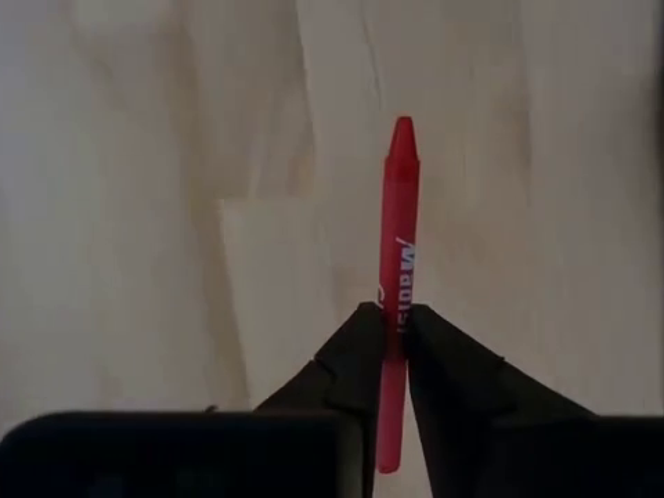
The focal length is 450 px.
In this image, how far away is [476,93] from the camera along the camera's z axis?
0.193 metres

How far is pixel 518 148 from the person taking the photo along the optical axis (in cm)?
19.5

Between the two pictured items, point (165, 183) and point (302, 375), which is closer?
point (302, 375)

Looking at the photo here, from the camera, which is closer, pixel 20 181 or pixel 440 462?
pixel 440 462

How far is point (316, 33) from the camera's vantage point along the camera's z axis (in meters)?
0.193

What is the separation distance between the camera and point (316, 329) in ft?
0.691

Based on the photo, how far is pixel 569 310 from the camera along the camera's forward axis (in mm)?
204

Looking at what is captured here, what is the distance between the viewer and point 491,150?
7.70 inches

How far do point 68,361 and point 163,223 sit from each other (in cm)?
8.2

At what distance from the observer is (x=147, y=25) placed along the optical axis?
19.6cm

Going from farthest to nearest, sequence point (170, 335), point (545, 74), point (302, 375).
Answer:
point (170, 335) → point (545, 74) → point (302, 375)

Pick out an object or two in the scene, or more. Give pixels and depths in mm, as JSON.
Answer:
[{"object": "red crayon", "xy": [394, 235], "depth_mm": 102}]

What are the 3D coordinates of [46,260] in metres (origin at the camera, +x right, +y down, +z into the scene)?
(-0.130, 0.005, 0.212)

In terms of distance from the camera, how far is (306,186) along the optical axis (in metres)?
0.202

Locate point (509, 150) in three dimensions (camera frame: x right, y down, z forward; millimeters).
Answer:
(79, -44, 195)

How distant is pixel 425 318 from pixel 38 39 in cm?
20.7

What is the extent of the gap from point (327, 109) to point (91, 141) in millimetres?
105

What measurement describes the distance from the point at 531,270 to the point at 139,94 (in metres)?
0.193
